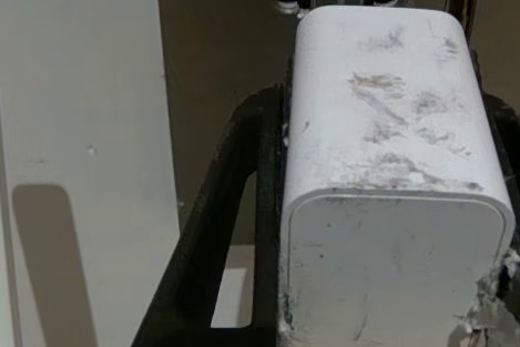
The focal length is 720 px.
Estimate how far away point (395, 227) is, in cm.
9.6
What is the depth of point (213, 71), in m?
0.147
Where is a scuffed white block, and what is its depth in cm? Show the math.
Pixel: (396, 213)
Edge pixels: (283, 216), (513, 226)
Apparent size = sqrt((513 - 283)^2 + (226 - 216)^2) = 230 px
Physical size: about 3.1 cm
Depth = focal length * physical size / apparent size = 720 * 3.1 / 230 = 9.7 cm
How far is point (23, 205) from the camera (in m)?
0.172
